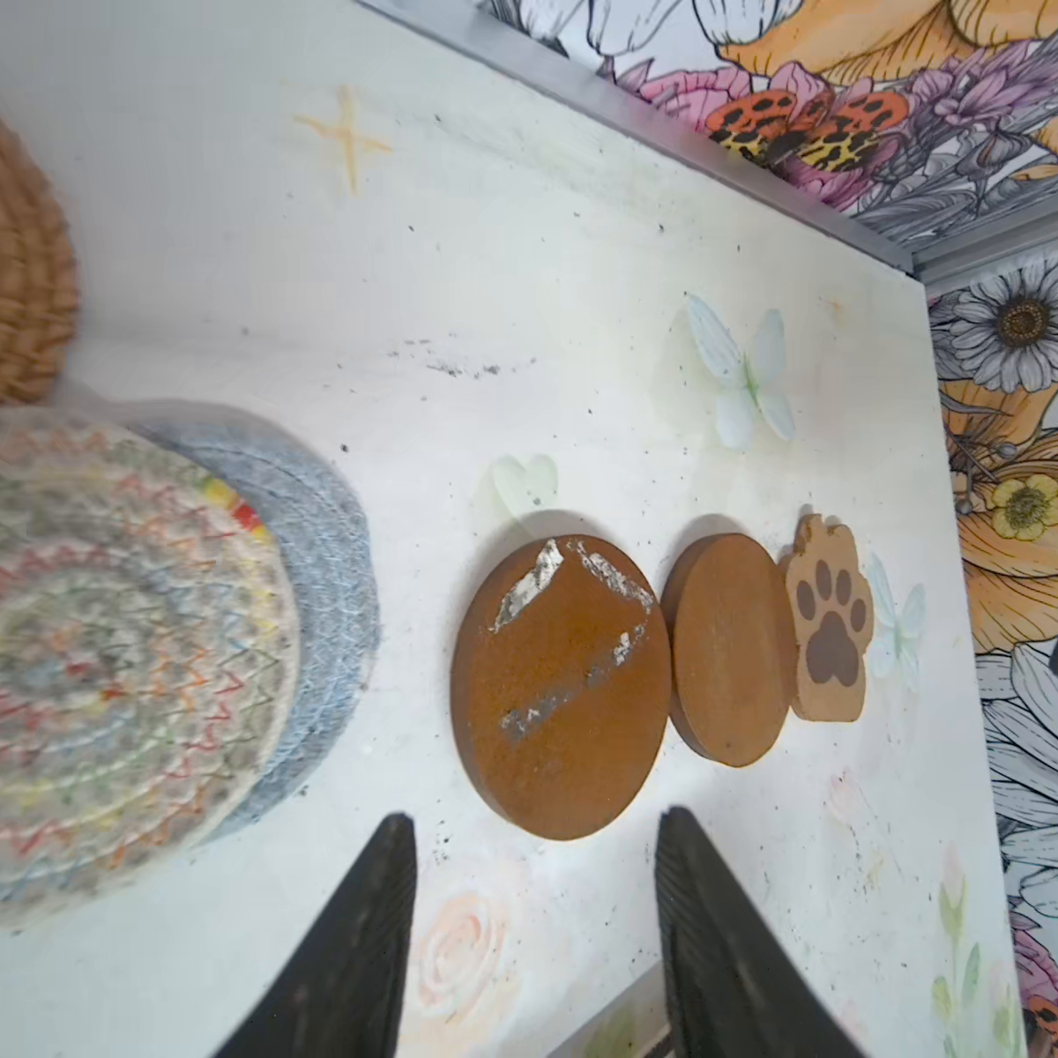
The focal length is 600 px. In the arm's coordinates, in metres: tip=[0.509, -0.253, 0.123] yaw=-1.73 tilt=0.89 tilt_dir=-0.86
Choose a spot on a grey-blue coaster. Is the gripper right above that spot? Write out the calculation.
Grey-blue coaster: pixel (282, 479)
Going straight down, the gripper lands at: (309, 748)
Offset right in the picture ~ -0.013 m
Offset up in the picture ~ 0.074 m
Picture right, in the arm's axes = (cos(yaw), sin(yaw)) = (cos(-1.73), sin(-1.73)) = (-0.159, -0.987)
Picture up, in the arm's axes = (-sin(yaw), cos(yaw)) = (0.987, -0.159)
Move = offset right * picture right + offset up * picture up = -0.013 * (-0.159, -0.987) + 0.074 * (0.987, -0.159) = (0.075, 0.001) m
Target = tip + move = (0.509, -0.253) + (0.075, 0.001) = (0.584, -0.252) m
Distance to move = sqrt(0.075**2 + 0.001**2) = 0.075 m
Lined up (within 0.02 m)? 0.075 >= 0.02, so no
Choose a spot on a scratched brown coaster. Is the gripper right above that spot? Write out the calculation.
Scratched brown coaster: pixel (564, 670)
Going straight down, the gripper lands at: (309, 748)
Offset right in the picture ~ 0.096 m
Offset up in the picture ~ 0.016 m
Picture right, in the arm's axes = (cos(yaw), sin(yaw)) = (cos(-1.73), sin(-1.73)) = (-0.159, -0.987)
Picture up, in the arm's axes = (-sin(yaw), cos(yaw)) = (0.987, -0.159)
Move = offset right * picture right + offset up * picture up = 0.096 * (-0.159, -0.987) + 0.016 * (0.987, -0.159) = (0.001, -0.097) m
Target = tip + move = (0.509, -0.253) + (0.001, -0.097) = (0.510, -0.350) m
Distance to move = sqrt(0.001**2 + (-0.097)**2) = 0.097 m
Lined up (within 0.02 m)? 0.097 >= 0.02, so no
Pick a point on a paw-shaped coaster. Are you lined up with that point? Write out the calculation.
Paw-shaped coaster: pixel (829, 592)
Going straight down, the gripper lands at: (309, 748)
Offset right in the picture ~ 0.325 m
Offset up in the picture ~ 0.049 m
Picture right, in the arm's axes = (cos(yaw), sin(yaw)) = (cos(-1.73), sin(-1.73)) = (-0.159, -0.987)
Picture up, in the arm's axes = (-sin(yaw), cos(yaw)) = (0.987, -0.159)
Move = offset right * picture right + offset up * picture up = 0.325 * (-0.159, -0.987) + 0.049 * (0.987, -0.159) = (-0.003, -0.329) m
Target = tip + move = (0.509, -0.253) + (-0.003, -0.329) = (0.506, -0.582) m
Distance to move = sqrt((-0.003)**2 + (-0.329)**2) = 0.329 m
Lined up (within 0.02 m)? 0.329 >= 0.02, so no
